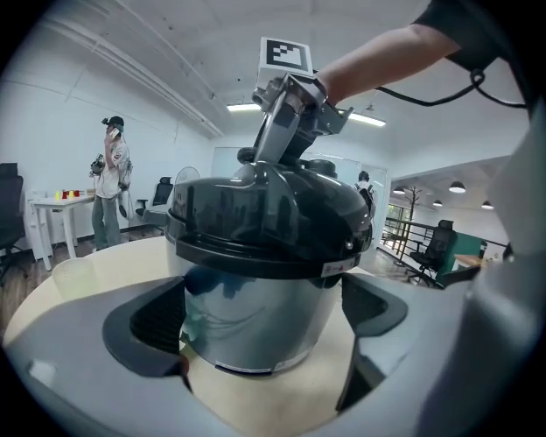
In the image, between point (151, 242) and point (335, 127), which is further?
point (151, 242)

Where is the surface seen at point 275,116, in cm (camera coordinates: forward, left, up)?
(12.3, -0.3, 11.3)

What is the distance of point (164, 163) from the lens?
247.8cm

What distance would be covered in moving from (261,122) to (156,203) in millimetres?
3776

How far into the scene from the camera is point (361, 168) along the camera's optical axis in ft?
11.288

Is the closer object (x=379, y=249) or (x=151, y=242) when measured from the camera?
(x=151, y=242)

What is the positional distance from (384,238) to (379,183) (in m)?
1.961

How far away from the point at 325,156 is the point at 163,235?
14.986 feet

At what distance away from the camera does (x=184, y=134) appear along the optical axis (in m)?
2.801

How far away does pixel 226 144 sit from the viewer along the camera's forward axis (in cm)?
390.8

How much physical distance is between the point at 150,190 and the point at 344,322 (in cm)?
362.5

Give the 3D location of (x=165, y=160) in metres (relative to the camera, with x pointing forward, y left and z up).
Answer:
(2.487, 2.582, 1.387)

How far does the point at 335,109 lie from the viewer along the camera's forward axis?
0.498 feet

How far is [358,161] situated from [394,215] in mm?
2314

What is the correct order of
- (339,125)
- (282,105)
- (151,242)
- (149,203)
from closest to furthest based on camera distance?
(282,105) < (339,125) < (151,242) < (149,203)

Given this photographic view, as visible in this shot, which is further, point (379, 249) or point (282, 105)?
point (379, 249)

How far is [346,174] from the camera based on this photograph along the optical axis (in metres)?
3.546

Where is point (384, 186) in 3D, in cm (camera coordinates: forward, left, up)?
(341.7, -355.7, 98.6)

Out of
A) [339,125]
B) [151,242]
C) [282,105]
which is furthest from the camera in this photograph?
[151,242]

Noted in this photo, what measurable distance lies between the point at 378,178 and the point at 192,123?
19.243ft

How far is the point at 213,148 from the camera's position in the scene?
397.3 centimetres

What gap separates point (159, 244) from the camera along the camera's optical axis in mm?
441

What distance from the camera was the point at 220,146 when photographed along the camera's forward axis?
12.925 feet
